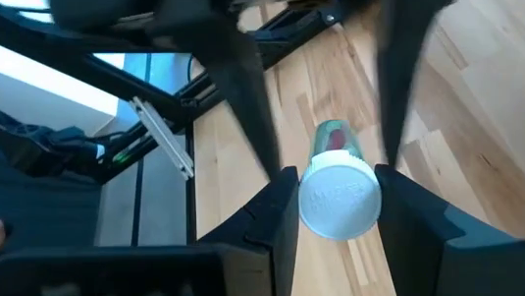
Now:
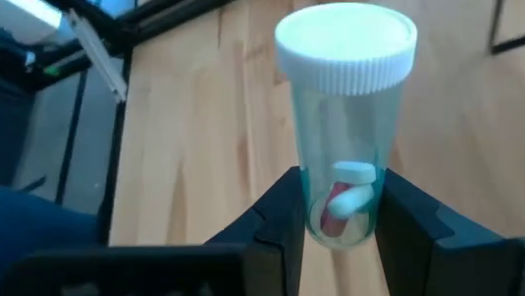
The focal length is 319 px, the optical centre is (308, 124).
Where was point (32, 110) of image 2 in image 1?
[100, 196]
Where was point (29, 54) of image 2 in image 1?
[99, 146]
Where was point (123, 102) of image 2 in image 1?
[191, 178]
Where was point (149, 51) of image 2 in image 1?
[210, 122]
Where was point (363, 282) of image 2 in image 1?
out of view
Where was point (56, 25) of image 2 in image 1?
[113, 113]
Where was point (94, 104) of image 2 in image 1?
[153, 181]
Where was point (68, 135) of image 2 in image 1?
[133, 214]
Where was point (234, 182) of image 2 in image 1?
[331, 251]
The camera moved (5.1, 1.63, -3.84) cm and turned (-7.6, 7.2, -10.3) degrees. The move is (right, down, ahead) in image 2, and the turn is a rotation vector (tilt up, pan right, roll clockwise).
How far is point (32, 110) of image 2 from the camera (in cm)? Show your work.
Same point in image 1: (100, 196)
Lens distortion: small
Without the rotation = (100, 196) rotated by (7.6, -7.2, 10.3) degrees = (34, 113)
Disparity in y = 113 − 110 = 3 px, too small to triangulate
Depth by eye ≈ 214.0 cm
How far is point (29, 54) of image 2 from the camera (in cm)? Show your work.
Same point in image 1: (99, 146)
Lens distortion: small
Without the rotation = (99, 146) rotated by (7.6, -7.2, 10.3) degrees = (38, 58)
Disparity in x = 38 − 29 = 9 px, too small to triangulate
Depth by eye ≈ 61.2 cm
